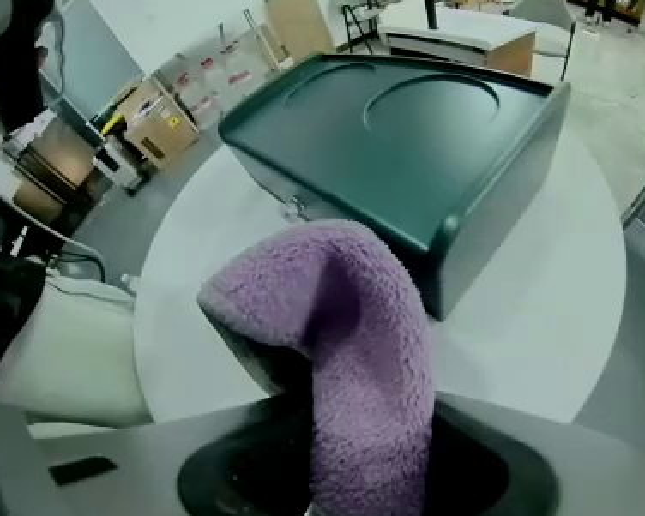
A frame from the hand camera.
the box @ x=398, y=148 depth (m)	0.13
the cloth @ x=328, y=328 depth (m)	0.09
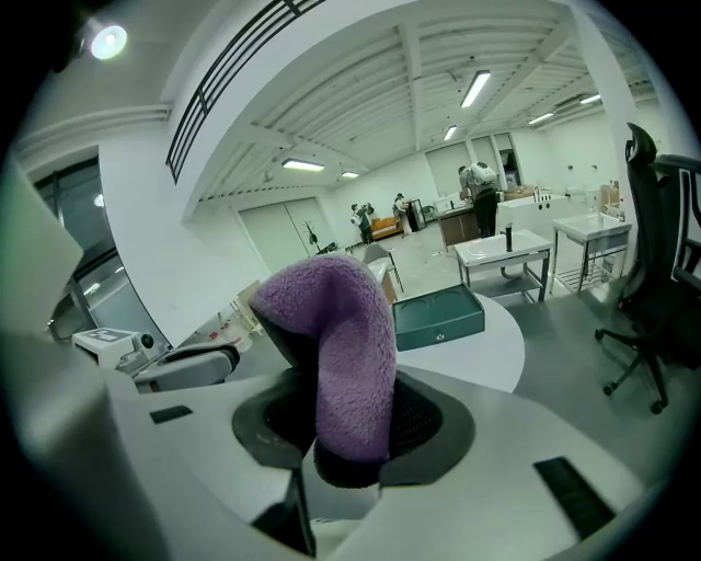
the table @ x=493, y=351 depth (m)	0.30
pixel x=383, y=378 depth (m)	0.07
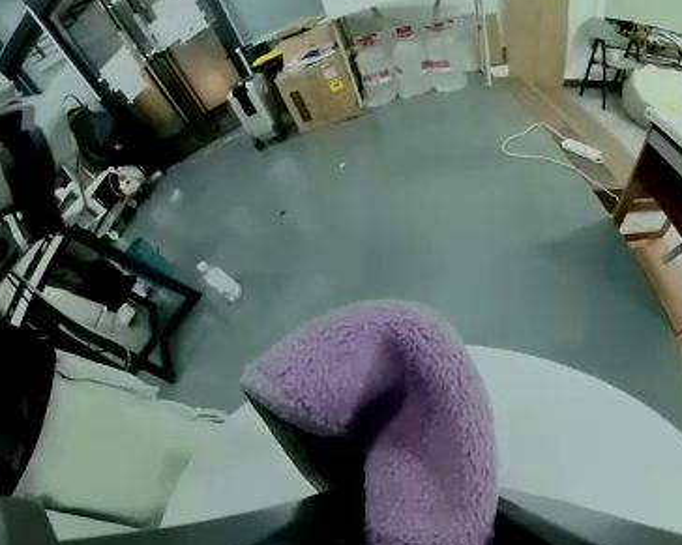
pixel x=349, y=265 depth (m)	1.24
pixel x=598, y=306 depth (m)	0.68
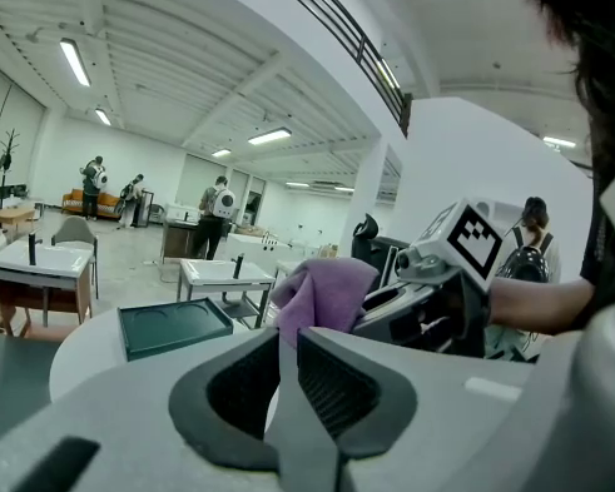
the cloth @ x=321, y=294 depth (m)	0.15
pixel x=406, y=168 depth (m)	2.82
